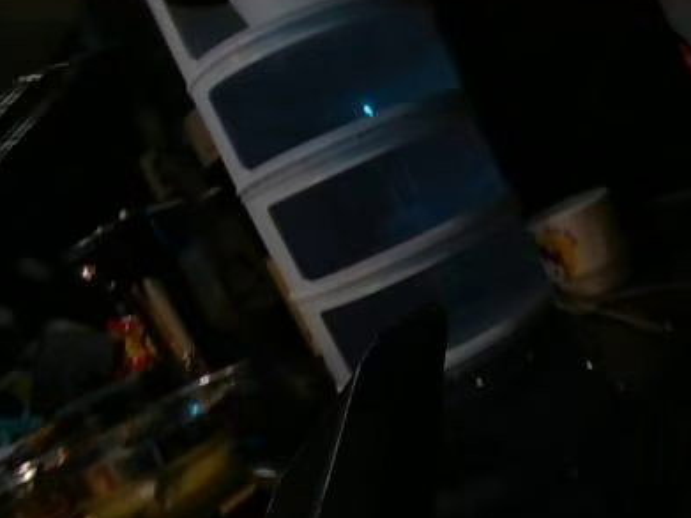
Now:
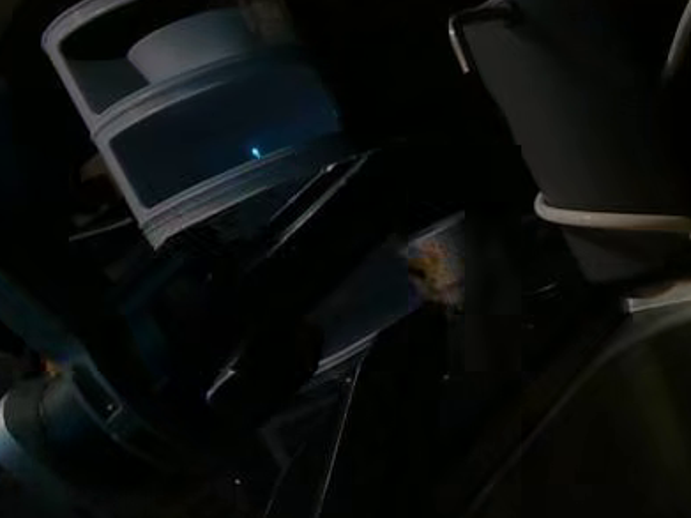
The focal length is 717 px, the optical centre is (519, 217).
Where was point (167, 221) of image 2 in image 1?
[269, 187]
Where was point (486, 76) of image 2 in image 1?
[672, 10]
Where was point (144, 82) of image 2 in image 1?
[246, 24]
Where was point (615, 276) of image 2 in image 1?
out of view
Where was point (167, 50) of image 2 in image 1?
out of view
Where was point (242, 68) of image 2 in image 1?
[356, 9]
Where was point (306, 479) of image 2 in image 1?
on the gripper
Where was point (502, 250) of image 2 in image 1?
[646, 230]
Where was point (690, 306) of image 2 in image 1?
out of view
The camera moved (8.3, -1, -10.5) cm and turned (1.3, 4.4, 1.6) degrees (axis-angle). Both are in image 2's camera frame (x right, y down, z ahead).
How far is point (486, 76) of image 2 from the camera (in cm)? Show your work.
Same point in image 1: (672, 10)
Lens distortion: small
Corrected for the turn = (672, 10) rotated by (-1.3, -4.4, -1.6) degrees = (609, 27)
Disparity in x = 609 - 486 = 123 px
Pixels from centre = 609 - 519 = 90 px
Depth = (focal length * move right - pixels from centre * move ahead) / disparity = (717 * 8.3 - 90 * (-10.5)) / 123 = (5951.1 - (-945)) / 123 = 6896.1 / 123 = 56.1 cm
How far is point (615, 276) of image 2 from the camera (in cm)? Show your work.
Same point in image 1: out of view, so can't triangulate
Depth by eye ≈ 56.0 cm
